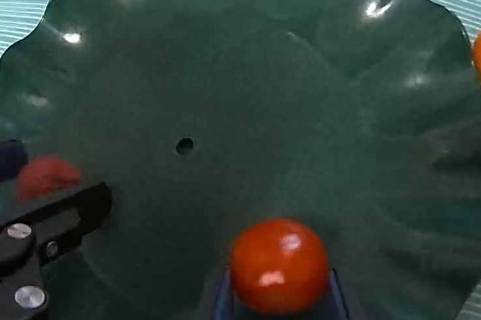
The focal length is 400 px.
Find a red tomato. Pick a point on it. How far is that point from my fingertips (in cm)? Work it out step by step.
Where the fingertips would meet: pixel (281, 283), depth ≈ 12.9 cm
Red tomato: pixel (278, 259), depth ≈ 10.9 cm
Ahead = object depth − fingertip depth = 10.9 − 12.9 = -2.0 cm
Right of the fingertips ≈ -0.1 cm
Down from the fingertips ≈ -1.3 cm
Distance = √(ahead² + right² + down²) = √((-2.0)² + (-0.1)² + (-1.3)²) = 2.4 cm
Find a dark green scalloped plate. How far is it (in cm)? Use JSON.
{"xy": [238, 74], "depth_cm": 17.2}
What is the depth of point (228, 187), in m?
0.158
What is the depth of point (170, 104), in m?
0.171
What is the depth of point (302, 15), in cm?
17.5
